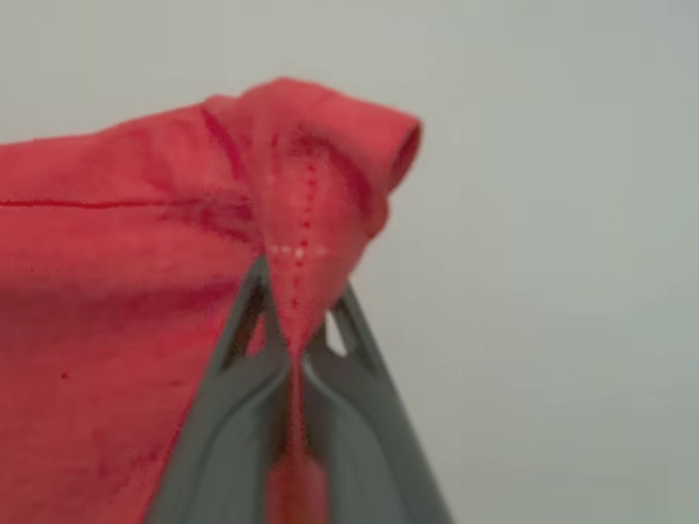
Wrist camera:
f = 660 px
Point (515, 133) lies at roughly 29 centimeters from the camera.
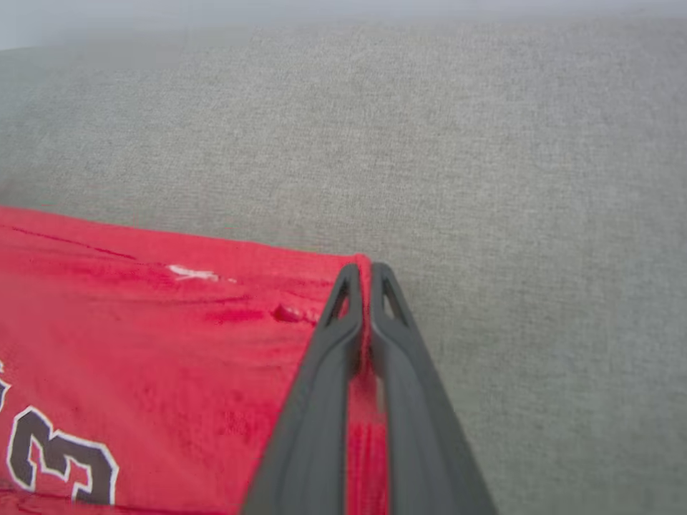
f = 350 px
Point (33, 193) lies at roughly 27 centimeters from the camera.
